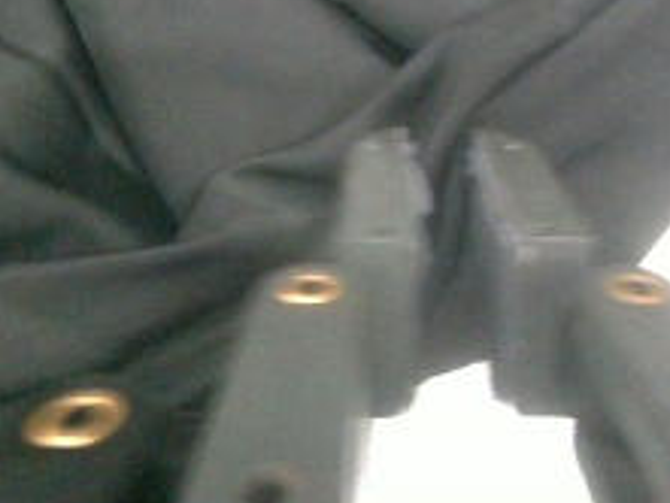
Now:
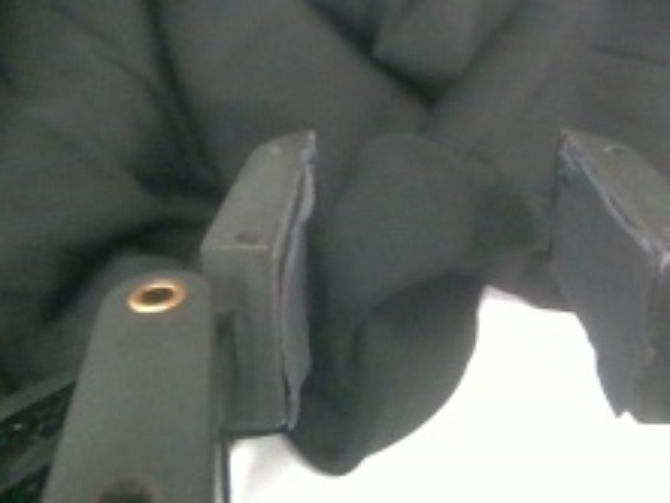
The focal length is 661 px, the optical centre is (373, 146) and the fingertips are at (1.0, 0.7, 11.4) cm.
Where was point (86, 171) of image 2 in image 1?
out of view
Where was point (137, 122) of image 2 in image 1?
[7, 96]
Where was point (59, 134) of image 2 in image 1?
out of view
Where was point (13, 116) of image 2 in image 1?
out of view
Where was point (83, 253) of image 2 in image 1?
out of view
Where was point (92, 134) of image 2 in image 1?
out of view
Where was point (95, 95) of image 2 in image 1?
out of view
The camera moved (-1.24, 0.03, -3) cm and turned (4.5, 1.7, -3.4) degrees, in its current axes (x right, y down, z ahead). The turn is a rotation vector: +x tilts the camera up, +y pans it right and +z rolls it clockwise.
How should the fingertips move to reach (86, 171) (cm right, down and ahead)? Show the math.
In image 1: out of view, so can't triangulate
Estimated depth ≈ 11.4 cm
Right of the camera = (x - centre x) · depth / focal length = (86 - 373) · 11.4 / 661 = -4.9 cm
Down from the camera = (y - centre y) · depth / focal length = (171 - 146) · 11.4 / 661 = 0.4 cm
Offset = (right, down, depth) - fingertips = (-4.9, 0.4, 11.4) - (1.0, 0.7, 11.4) = (-5.9, -0.3, 0.0) cm
Would the fingertips close on that exact spot? no
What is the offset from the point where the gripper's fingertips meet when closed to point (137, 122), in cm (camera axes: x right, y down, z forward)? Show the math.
In image 1: (7, 96)
Lens distortion: small
Without the rotation = (7, 96) rotated by (-4.5, -1.7, 3.4) degrees = (-15, 125)
Parallax in x = -15 - 137 = -152 px
Pixels from centre = -15 - 373 = -388 px
Depth = (focal length · move right - pixels from centre · move ahead) / parallax = (661 · (-1.24) - (-388) · (-3)) / (-152) = (-819.64 - 1164) / (-152) = -1983.64 / (-152) = 13.1 cm
Right of the camera = (x - centre x) · depth / focal length = (137 - 373) · 13.1 / 661 = -4.7 cm
Down from the camera = (y - centre y) · depth / focal length = (122 - 146) · 13.1 / 661 = -0.5 cm
Offset = (right, down, depth) - fingertips = (-4.7, -0.5, 13.1) - (1.0, 0.7, 11.4) = (-5.7, -1.2, 1.7) cm
Would the fingertips close on that exact spot? no
